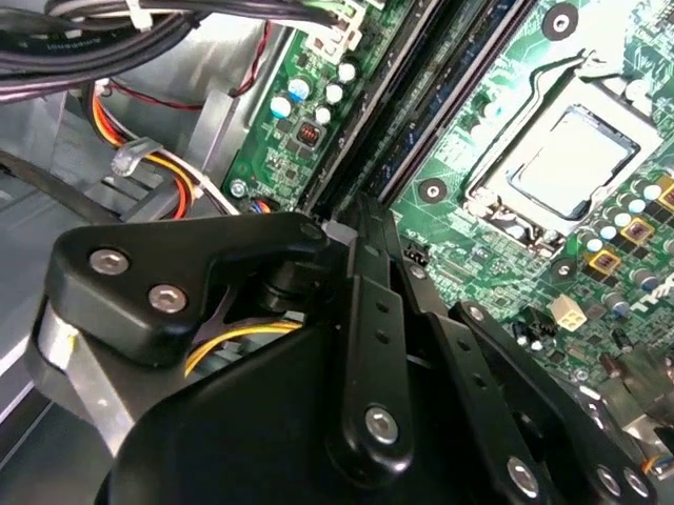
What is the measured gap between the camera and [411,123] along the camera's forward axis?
0.162 meters

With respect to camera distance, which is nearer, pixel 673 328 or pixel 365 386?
pixel 365 386

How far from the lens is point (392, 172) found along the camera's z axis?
0.169 meters

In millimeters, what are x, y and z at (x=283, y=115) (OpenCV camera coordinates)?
(-20, -52, 162)

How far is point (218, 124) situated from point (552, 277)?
0.169m

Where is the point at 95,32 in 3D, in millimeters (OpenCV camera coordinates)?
(-64, -58, 110)

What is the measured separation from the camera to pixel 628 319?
0.207m

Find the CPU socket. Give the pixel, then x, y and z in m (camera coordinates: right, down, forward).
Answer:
(574,158), at (0.094, -0.036, 0.164)

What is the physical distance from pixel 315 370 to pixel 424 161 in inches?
4.74

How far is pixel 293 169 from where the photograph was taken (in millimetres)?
180

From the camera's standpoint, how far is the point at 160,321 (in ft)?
0.225

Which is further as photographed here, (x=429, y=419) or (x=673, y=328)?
(x=673, y=328)

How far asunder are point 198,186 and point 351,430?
0.138 metres

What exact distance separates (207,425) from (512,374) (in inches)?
3.08

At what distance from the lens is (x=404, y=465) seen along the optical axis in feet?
0.202

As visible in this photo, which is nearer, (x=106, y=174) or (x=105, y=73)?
(x=105, y=73)

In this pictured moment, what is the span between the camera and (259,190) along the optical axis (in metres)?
0.186

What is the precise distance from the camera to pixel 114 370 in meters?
0.069
